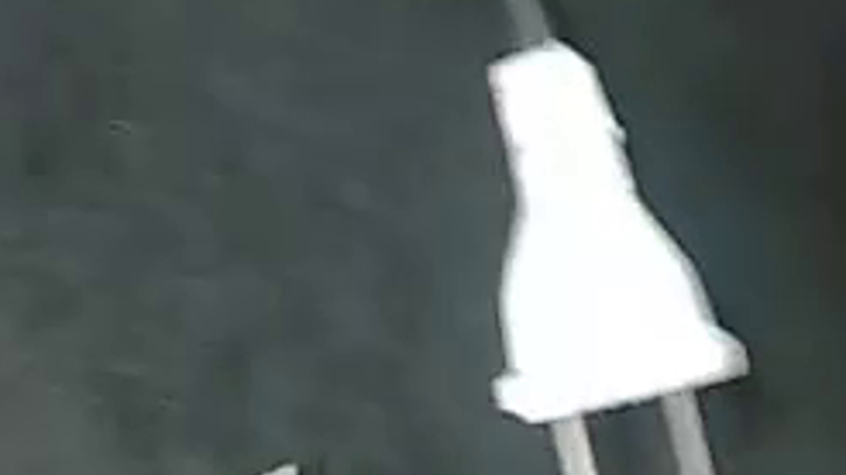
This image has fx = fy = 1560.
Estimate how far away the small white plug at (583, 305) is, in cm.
16.4
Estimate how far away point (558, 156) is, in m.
0.169
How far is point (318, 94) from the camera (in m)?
0.178
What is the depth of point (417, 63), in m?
0.177
